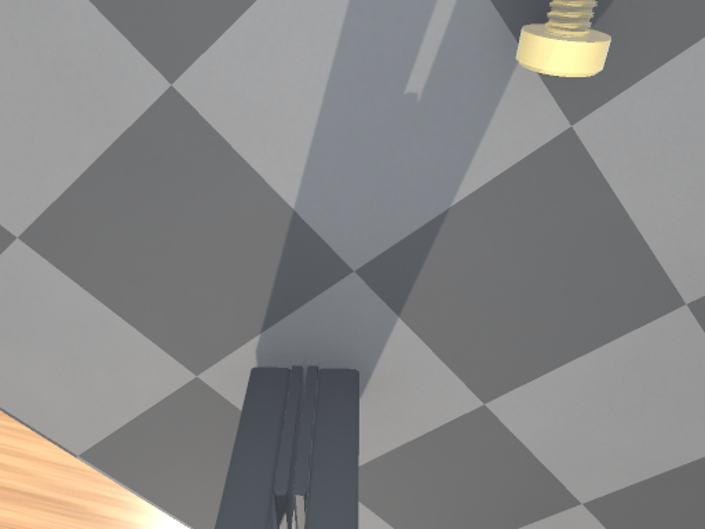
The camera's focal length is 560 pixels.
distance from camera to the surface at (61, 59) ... 8.5 cm.
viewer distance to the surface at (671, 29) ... 7.9 cm.
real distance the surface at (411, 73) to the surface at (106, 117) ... 4.8 cm.
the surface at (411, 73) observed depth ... 8.4 cm.
